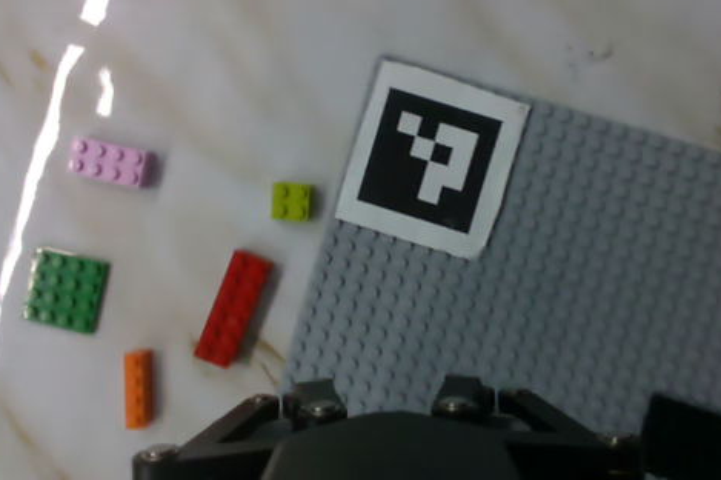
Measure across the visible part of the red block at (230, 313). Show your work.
Physical size ≈ 4.8 cm
Opposite edges: (211, 361), (254, 256)
Size in the image = sqrt((254 - 211)^2 + (361 - 256)^2) = 113 px
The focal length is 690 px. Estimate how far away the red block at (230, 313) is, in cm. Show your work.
Distance = focal length * physical size / size in the image = 690 * 4.8 / 113 = 29.3 cm
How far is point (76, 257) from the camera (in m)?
0.304
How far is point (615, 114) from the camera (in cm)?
29.4
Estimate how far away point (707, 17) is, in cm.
29.2
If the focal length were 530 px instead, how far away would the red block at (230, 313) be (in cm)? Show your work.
Distance = focal length * physical size / size in the image = 530 * 4.8 / 113 = 22.5 cm
